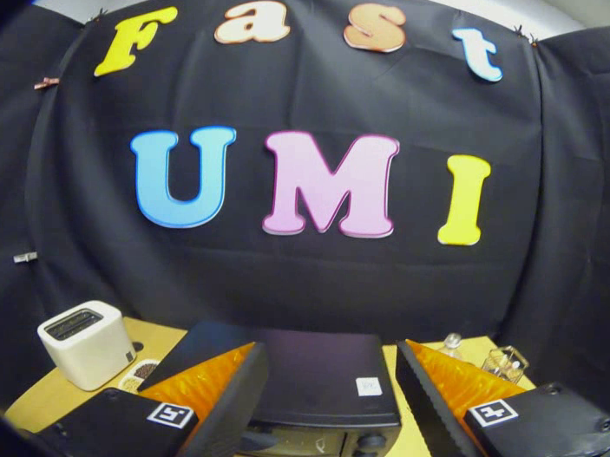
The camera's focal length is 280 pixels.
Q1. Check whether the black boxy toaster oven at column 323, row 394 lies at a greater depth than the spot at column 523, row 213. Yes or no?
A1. No.

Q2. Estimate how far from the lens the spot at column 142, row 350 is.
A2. 60.5 cm or so.

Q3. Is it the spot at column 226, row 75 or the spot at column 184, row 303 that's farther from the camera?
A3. Farther: the spot at column 184, row 303

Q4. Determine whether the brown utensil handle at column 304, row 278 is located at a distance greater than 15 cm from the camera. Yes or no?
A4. I can't see the brown utensil handle here.

